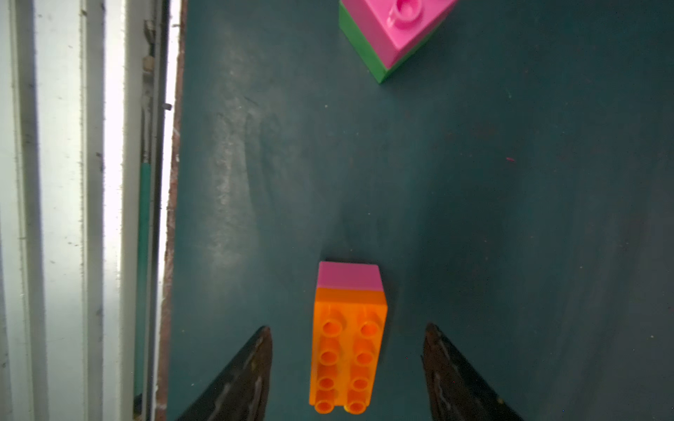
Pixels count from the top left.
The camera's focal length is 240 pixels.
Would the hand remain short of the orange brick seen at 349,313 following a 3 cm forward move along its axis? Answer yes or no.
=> no
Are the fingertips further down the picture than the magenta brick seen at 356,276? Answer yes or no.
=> yes
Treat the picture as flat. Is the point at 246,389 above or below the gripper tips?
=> below
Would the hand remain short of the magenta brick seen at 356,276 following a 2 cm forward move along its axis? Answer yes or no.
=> yes
